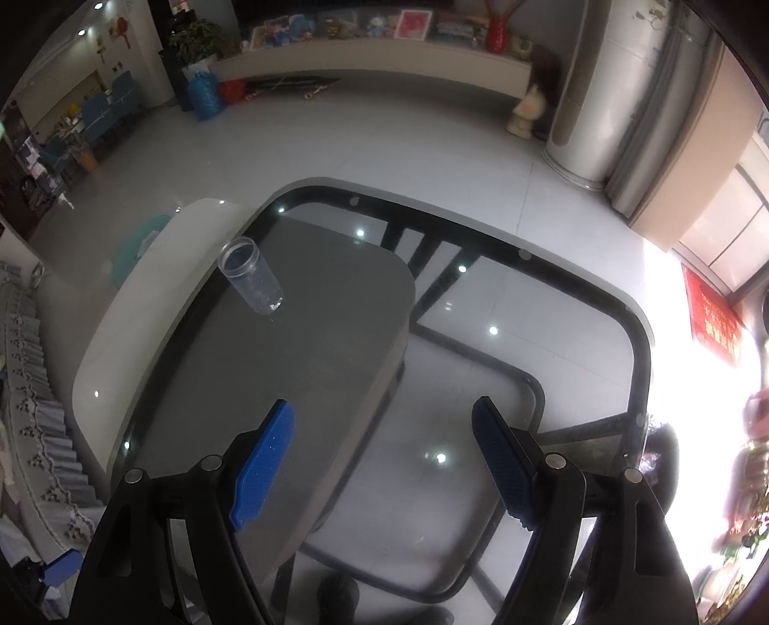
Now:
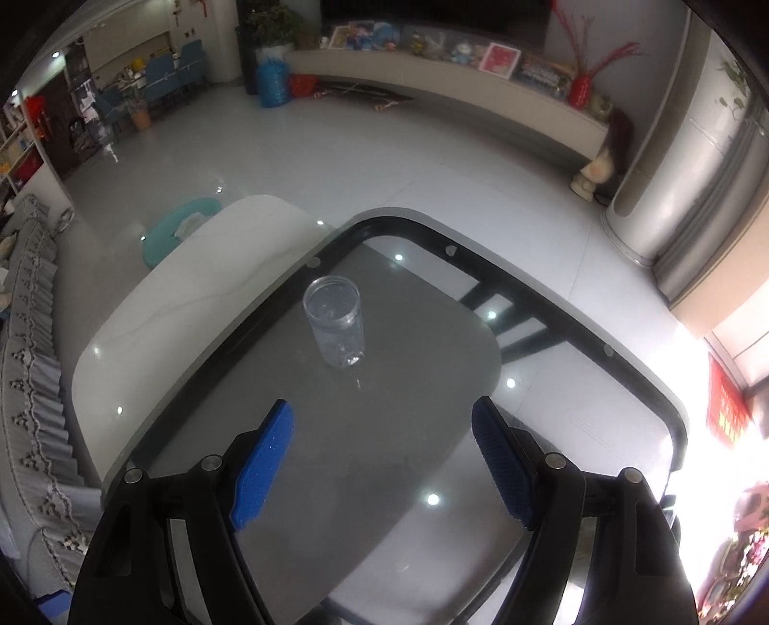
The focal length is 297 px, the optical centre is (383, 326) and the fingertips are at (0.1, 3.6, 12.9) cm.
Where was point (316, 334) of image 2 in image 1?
[239, 290]
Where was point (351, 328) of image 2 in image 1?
[257, 273]
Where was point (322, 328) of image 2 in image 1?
[236, 281]
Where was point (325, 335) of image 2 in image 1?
[243, 287]
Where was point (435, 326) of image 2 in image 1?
[353, 269]
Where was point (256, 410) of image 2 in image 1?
[220, 374]
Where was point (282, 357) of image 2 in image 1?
[230, 323]
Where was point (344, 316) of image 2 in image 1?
[245, 262]
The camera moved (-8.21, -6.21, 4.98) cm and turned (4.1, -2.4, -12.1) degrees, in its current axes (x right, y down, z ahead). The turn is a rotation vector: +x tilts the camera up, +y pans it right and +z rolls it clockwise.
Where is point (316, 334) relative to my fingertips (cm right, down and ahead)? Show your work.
Same point in image 1: (239, 290)
Lens distortion: too large to triangulate
Depth ≈ 27.0 cm
Right of the camera = (x - centre x) * depth / focal length = (316 - 383) * 27.0 / 297 = -6.1 cm
Down from the camera = (y - centre y) * depth / focal length = (334 - 326) * 27.0 / 297 = 0.7 cm
From the fingertips = (right, down, depth) - fingertips = (-6.1, 0.7, 27.0) - (0.1, 3.6, 12.9) = (-6.2, -2.9, 14.1) cm
Would the fingertips close on that exact spot? no
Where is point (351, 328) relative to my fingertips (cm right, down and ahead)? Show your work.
Same point in image 1: (257, 273)
Lens distortion: too large to triangulate
Depth ≈ 25.7 cm
Right of the camera = (x - centre x) * depth / focal length = (351 - 383) * 25.7 / 297 = -2.8 cm
Down from the camera = (y - centre y) * depth / focal length = (328 - 326) * 25.7 / 297 = 0.2 cm
From the fingertips = (right, down, depth) - fingertips = (-2.8, 0.2, 25.7) - (0.1, 3.6, 12.9) = (-2.9, -3.4, 12.8) cm
Would the fingertips close on that exact spot? no
